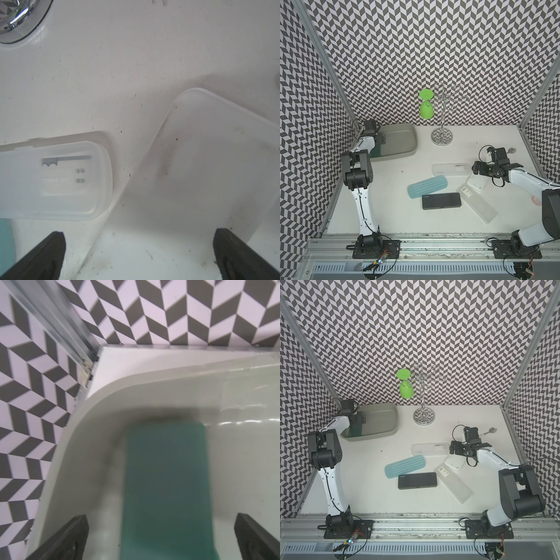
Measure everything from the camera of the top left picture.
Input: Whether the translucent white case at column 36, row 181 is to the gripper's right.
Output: no
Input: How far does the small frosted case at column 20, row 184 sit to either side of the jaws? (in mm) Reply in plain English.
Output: Measured sideways from the fingers, the position of the small frosted case at column 20, row 184 is 129mm to the left.
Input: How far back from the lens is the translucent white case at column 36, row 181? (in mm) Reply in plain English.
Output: From the viewpoint of this photo, the translucent white case at column 36, row 181 is 180mm away.
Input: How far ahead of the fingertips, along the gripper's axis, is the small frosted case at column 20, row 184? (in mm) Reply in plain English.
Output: Along the gripper's pointing direction, the small frosted case at column 20, row 184 lies ahead of the fingertips by 83mm.
